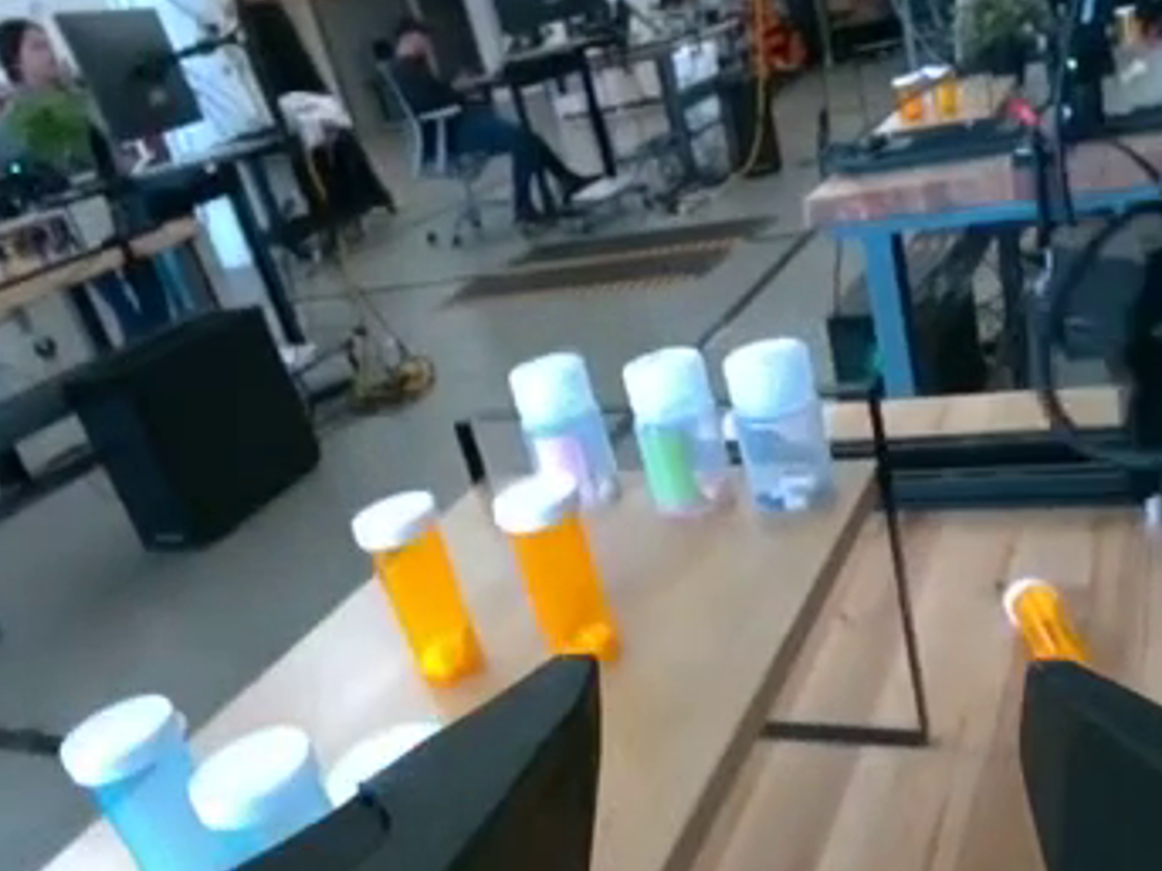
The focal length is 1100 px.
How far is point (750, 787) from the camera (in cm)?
51.8
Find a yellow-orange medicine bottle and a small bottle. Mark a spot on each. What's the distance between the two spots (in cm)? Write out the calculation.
Yellow-orange medicine bottle: at (398, 527), depth ≈ 35.1 cm
Small bottle: at (774, 364), depth ≈ 41.5 cm
Gap in the image plane ≈ 13.7 cm
Depth gap = 41.5 - 35.1 = 6.4 cm
Straight-line distance = sqrt(gap in the image plane^2 + depth gap^2) = sqrt(13.7^2 + 6.4^2) = 15.1 cm
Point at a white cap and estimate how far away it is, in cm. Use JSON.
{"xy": [127, 733], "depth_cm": 27.0}
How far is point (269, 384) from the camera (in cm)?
343.9
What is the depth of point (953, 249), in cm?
213.9
